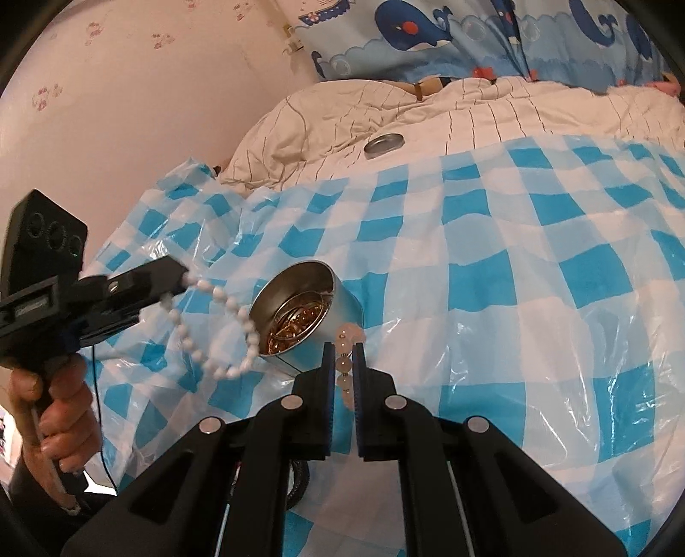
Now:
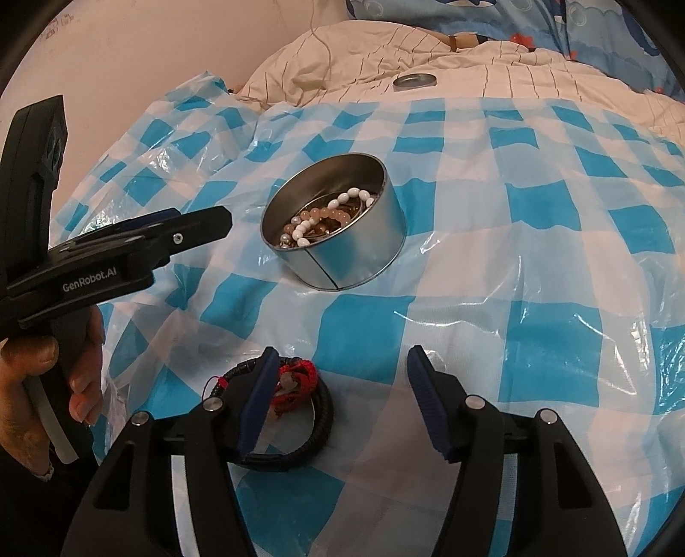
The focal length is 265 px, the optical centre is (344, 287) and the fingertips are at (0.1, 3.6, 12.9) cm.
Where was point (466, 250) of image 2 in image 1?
[409, 341]
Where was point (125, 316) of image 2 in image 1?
[144, 396]
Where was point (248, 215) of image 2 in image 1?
[237, 315]
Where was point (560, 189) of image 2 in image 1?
[501, 261]
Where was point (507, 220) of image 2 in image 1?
[445, 308]
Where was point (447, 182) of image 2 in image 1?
[398, 272]
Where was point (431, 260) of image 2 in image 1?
[381, 353]
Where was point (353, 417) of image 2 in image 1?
[321, 476]
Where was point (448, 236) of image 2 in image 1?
[396, 326]
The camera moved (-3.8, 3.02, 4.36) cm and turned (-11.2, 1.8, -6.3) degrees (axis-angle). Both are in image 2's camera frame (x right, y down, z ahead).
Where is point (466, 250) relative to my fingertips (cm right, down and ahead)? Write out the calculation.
In image 1: (409, 341)
Lens distortion: too large to triangulate
Estimated depth ≈ 15.1 cm
Right of the camera ≈ 7.6 cm
Down from the camera ≈ -2.3 cm
Offset = (right, down, depth) - fingertips = (7.6, -2.3, 15.1) - (0.1, 3.6, 12.9) = (7.5, -5.9, 2.2) cm
Between the fingers? no
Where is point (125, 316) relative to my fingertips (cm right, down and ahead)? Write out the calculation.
In image 1: (144, 396)
Lens distortion: too large to triangulate
Estimated depth ≈ 22.1 cm
Right of the camera ≈ -24.7 cm
Down from the camera ≈ 3.3 cm
Offset = (right, down, depth) - fingertips = (-24.7, 3.3, 22.1) - (0.1, 3.6, 12.9) = (-24.8, -0.3, 9.2) cm
Between the fingers? no
